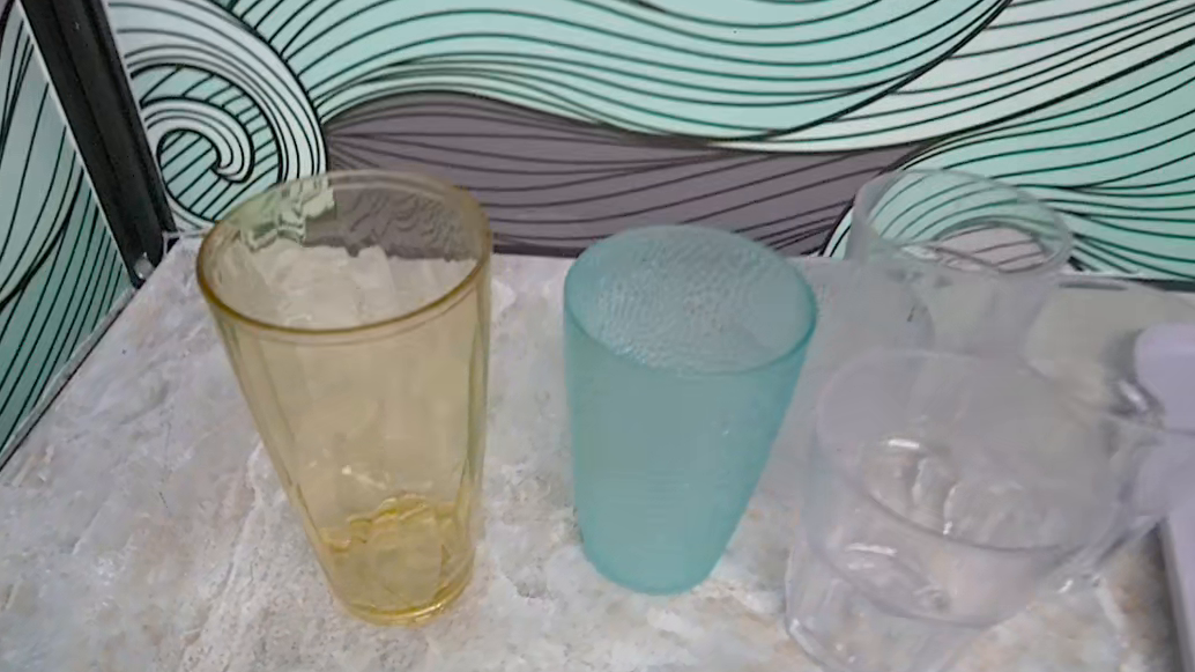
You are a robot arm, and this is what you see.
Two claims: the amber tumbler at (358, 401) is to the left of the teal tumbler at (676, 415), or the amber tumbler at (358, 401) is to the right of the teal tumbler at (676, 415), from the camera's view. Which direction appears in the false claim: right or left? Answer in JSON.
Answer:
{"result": "right"}
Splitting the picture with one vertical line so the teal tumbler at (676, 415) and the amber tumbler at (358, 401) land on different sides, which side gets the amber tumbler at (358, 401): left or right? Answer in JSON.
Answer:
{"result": "left"}
